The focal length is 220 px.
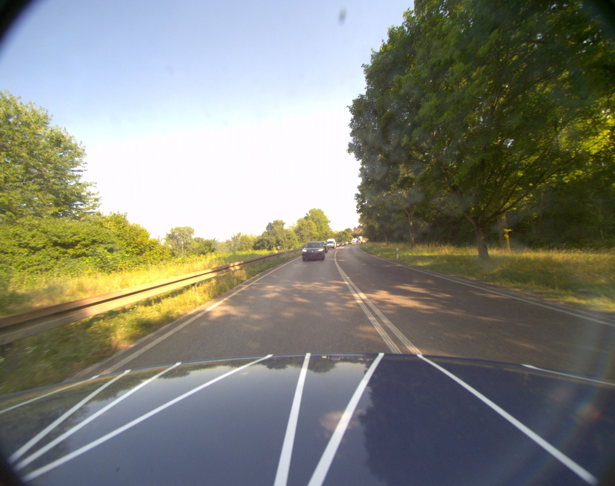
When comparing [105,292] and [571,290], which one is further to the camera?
[571,290]

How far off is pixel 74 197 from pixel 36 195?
8.55ft

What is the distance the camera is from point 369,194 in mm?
14453

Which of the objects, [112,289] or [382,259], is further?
[382,259]

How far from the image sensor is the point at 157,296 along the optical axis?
4.91m

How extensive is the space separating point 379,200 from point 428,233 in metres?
14.4

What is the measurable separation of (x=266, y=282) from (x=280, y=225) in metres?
44.1

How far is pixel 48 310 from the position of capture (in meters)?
4.35

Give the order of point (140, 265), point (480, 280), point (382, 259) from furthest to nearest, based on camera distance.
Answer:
point (382, 259), point (140, 265), point (480, 280)

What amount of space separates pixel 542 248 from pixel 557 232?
2191mm

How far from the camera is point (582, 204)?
2053 centimetres

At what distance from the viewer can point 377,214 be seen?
123 ft

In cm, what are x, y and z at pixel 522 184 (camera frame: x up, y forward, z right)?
(329, 1157, 1143)

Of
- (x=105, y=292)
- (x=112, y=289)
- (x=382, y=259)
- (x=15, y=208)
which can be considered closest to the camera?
(x=105, y=292)

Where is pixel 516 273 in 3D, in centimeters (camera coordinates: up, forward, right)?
(-106, 831, 801)

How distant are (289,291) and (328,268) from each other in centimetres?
582

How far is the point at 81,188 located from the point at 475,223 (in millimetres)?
22531

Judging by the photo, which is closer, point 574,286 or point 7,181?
point 574,286

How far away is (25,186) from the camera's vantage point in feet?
35.5

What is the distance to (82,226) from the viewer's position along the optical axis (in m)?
11.5

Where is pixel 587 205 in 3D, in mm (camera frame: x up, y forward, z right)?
(3167, 17173, 22191)

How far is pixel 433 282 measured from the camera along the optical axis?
8.31m

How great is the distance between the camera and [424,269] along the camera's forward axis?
38.8 feet
